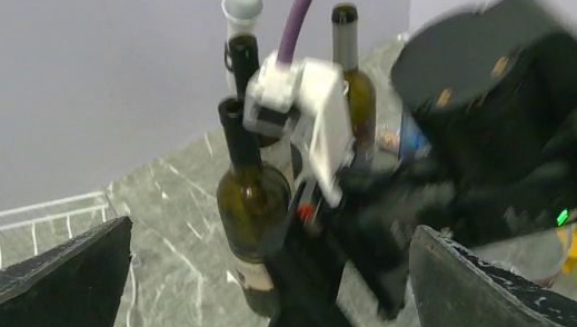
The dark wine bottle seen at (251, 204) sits 45.2 cm from the camera.
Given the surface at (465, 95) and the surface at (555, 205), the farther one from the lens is the surface at (555, 205).
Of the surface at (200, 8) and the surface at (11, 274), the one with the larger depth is the surface at (200, 8).
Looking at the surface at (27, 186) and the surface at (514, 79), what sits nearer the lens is the surface at (514, 79).
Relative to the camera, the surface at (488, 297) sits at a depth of 9.7 cm.
